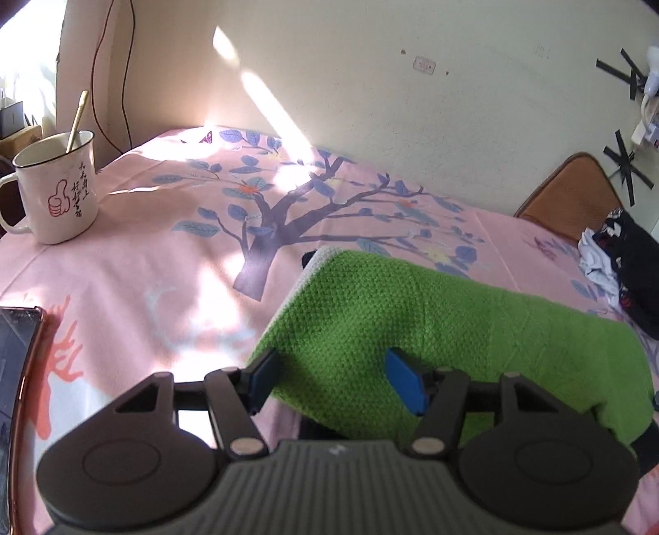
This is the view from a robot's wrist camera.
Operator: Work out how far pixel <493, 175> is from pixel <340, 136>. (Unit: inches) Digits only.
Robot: 11.1
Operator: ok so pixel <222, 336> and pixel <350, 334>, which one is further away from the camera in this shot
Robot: pixel <222, 336>
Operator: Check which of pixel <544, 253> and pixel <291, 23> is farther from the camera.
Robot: pixel <544, 253>
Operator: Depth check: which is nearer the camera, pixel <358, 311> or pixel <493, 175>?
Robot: pixel <358, 311>
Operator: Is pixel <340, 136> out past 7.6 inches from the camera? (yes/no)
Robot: yes
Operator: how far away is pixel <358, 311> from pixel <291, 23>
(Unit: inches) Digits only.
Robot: 18.1
